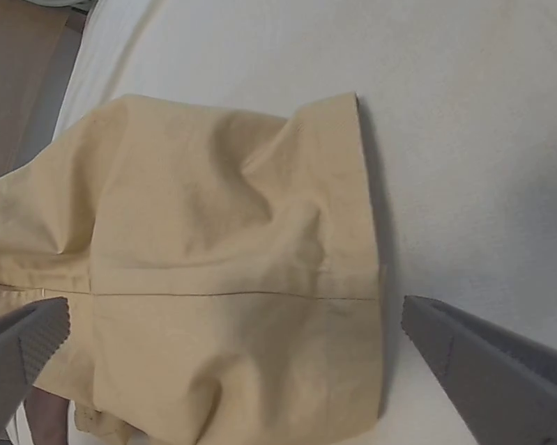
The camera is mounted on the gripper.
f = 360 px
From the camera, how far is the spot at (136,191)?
181 millimeters
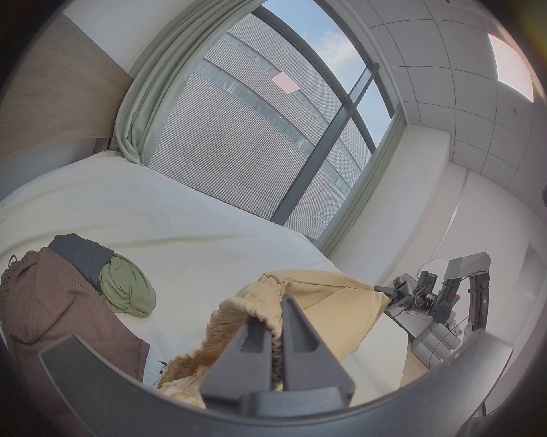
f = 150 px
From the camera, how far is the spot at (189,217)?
602 millimeters
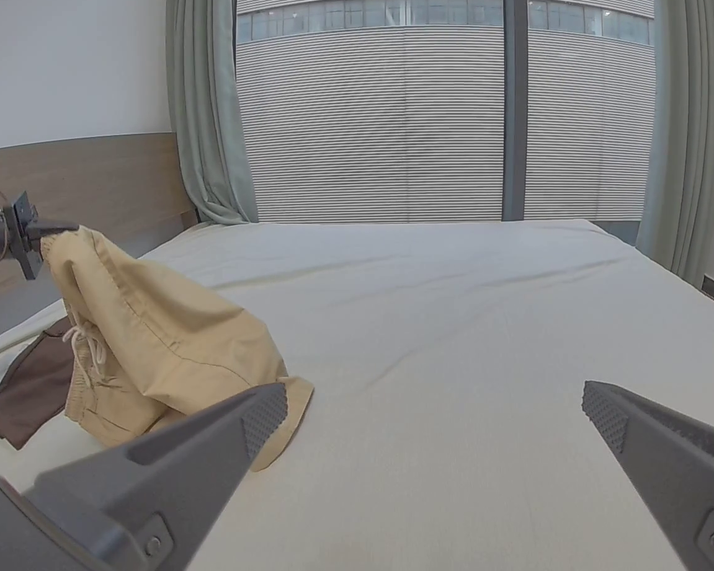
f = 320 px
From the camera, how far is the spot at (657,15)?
677 millimeters
